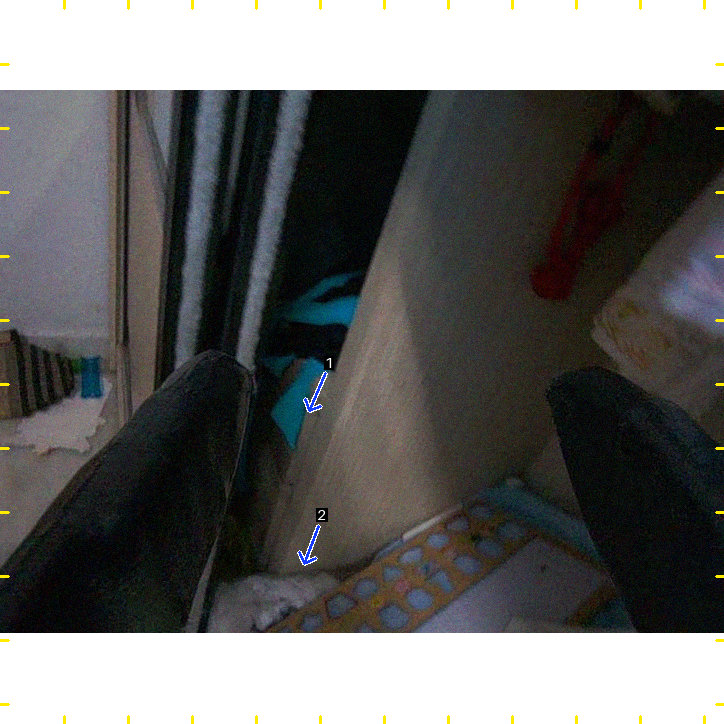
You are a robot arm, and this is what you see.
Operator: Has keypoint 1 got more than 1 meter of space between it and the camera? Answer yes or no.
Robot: No.
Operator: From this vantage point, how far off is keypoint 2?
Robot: Approximately 0.562 meters.
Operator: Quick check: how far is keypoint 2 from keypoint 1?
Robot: 0.218 meters
